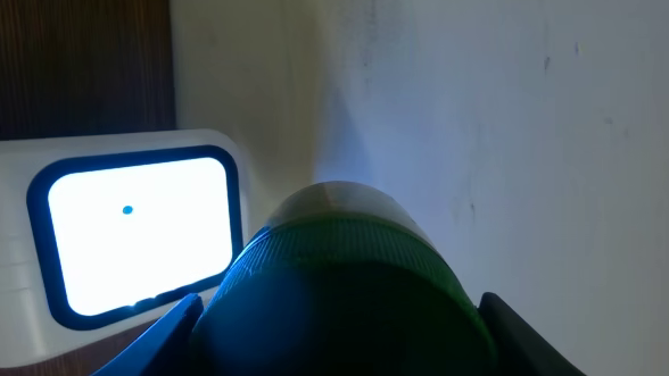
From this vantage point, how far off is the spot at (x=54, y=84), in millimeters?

195 millimetres

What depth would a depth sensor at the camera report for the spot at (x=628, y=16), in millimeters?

143 millimetres

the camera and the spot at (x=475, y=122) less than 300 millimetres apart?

Yes

